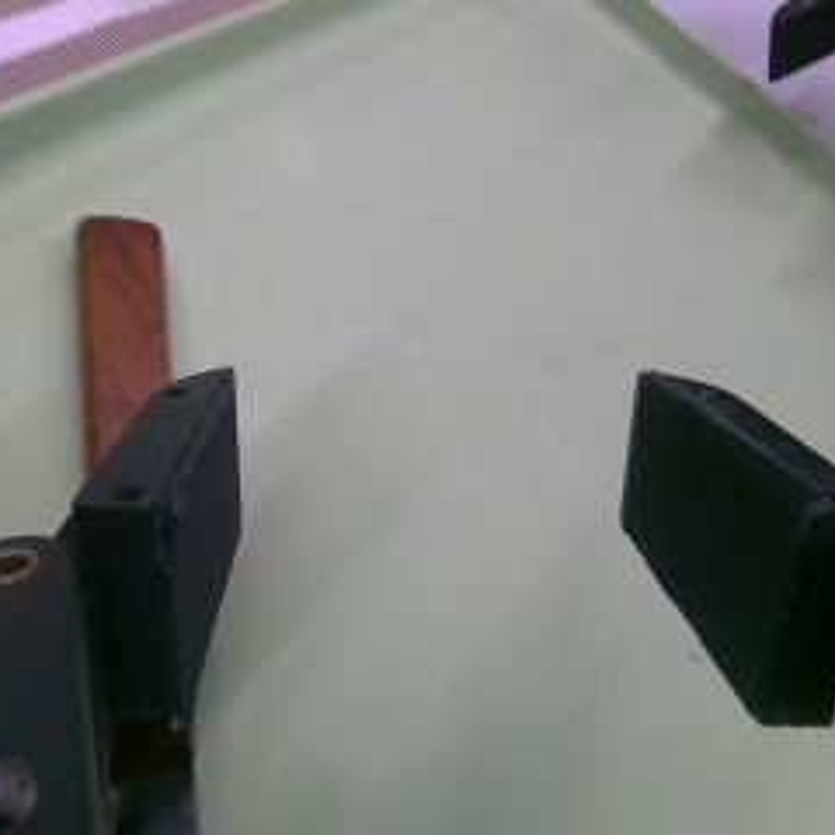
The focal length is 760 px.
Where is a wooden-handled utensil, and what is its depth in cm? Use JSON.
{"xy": [120, 328], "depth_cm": 13.6}
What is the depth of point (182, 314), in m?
0.152
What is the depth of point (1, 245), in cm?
14.5
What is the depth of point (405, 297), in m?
0.176
